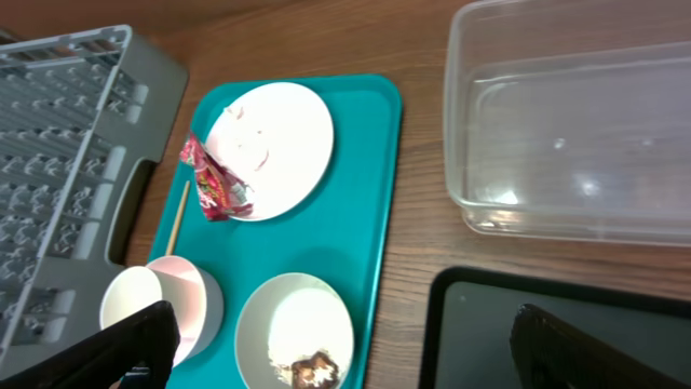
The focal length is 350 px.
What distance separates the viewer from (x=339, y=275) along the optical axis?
37.4 cm

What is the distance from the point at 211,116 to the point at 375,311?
361mm

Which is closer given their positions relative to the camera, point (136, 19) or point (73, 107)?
point (73, 107)

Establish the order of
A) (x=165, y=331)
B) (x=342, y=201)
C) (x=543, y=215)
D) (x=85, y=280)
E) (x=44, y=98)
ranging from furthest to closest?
(x=44, y=98), (x=85, y=280), (x=342, y=201), (x=543, y=215), (x=165, y=331)

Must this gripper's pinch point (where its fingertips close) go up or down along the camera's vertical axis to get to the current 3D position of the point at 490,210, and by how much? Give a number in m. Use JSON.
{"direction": "up", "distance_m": 0.023}

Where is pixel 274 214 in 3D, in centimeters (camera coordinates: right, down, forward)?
(-8.0, 2.5, 41.2)

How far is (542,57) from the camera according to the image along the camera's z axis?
1.166 feet

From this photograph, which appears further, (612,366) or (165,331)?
(165,331)

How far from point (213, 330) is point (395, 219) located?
0.23m

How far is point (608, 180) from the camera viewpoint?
31.5cm

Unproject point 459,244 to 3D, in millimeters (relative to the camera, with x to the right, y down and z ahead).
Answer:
(115, 51, 344)

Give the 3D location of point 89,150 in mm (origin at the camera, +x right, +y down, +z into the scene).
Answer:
(-315, -53, 432)

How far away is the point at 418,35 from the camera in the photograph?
44.1cm

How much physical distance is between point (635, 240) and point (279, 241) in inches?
13.56

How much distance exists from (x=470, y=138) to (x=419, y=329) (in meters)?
0.20

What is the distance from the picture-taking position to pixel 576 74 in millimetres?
354

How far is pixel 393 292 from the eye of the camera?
13.82 inches

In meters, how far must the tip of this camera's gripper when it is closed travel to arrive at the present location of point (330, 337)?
0.26

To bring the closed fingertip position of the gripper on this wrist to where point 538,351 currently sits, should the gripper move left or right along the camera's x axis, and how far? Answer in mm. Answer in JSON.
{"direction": "right", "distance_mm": 47}

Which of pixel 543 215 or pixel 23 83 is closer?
pixel 543 215

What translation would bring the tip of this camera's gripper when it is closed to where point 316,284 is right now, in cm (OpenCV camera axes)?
(-2.5, 5.6, 25.3)

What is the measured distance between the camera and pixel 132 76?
1.570ft

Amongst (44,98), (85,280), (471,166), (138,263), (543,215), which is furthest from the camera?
(44,98)

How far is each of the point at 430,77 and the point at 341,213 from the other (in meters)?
0.19

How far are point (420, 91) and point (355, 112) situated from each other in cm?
8.1

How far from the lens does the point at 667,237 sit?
11.35 inches

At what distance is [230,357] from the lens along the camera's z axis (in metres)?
0.39
